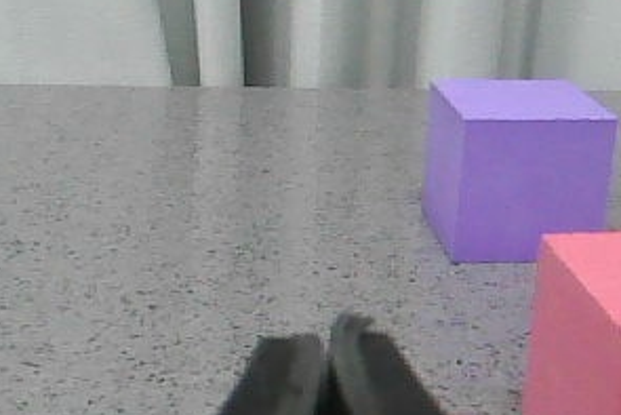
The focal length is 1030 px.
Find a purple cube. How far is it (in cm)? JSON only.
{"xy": [518, 146], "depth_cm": 39.2}
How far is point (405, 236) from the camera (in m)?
0.430
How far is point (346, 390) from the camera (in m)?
0.103
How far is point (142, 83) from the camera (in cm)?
65.1
